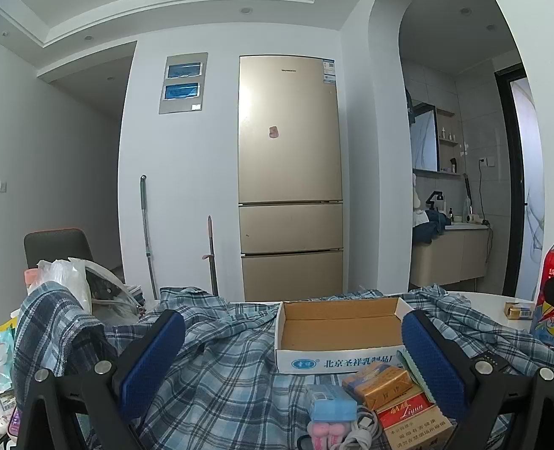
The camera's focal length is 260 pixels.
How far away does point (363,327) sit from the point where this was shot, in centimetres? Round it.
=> Approximately 44 cm.
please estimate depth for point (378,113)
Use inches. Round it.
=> Approximately 54 in.
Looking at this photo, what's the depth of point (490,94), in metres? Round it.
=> Approximately 1.46 m.
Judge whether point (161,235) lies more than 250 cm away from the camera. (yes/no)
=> No.
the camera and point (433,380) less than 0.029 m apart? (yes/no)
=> No.
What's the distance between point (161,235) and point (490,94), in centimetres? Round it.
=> Approximately 293 cm.
